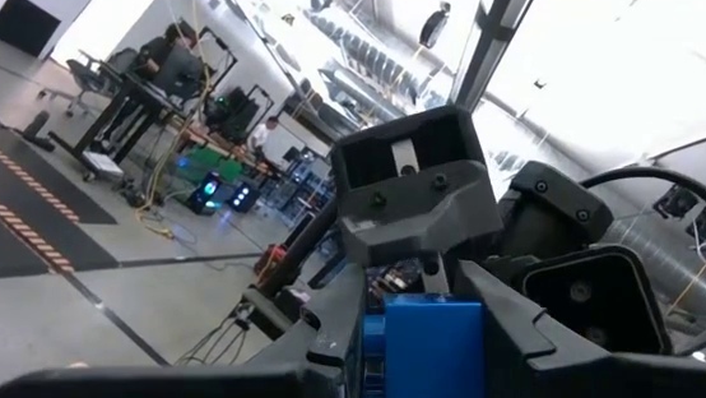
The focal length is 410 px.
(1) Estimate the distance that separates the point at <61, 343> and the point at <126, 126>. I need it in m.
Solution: Roughly 2.562 m.
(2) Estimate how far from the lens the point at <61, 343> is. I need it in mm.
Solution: Roughly 1871 mm.
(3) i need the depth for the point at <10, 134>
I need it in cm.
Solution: Roughly 339.3 cm.
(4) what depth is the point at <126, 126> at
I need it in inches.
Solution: Roughly 154.4 in.
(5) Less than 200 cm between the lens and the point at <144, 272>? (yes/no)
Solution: No.
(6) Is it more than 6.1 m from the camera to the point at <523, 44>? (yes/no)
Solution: No.
